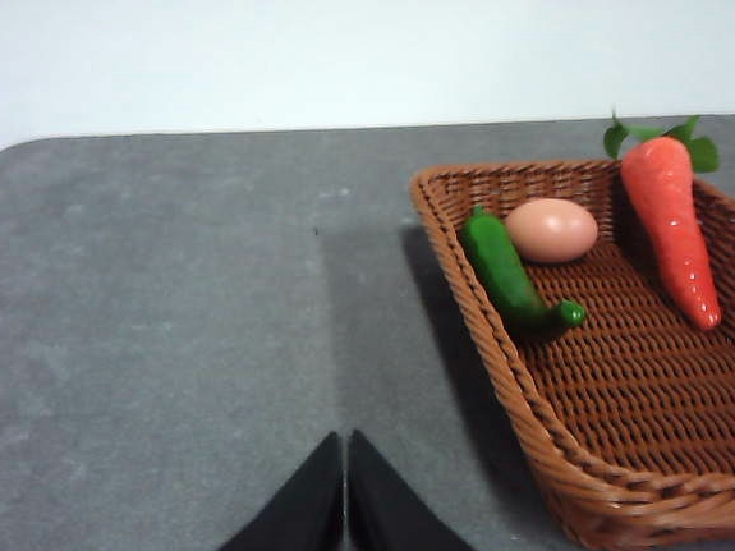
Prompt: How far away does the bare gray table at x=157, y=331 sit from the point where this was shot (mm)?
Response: 361 mm

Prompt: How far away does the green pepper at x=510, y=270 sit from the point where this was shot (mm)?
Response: 342 mm

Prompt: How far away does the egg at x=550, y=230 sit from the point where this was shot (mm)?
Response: 379 mm

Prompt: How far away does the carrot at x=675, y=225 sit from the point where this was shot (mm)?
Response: 358 mm

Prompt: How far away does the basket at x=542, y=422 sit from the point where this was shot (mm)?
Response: 204 mm

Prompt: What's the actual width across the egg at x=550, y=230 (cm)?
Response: 5.9 cm

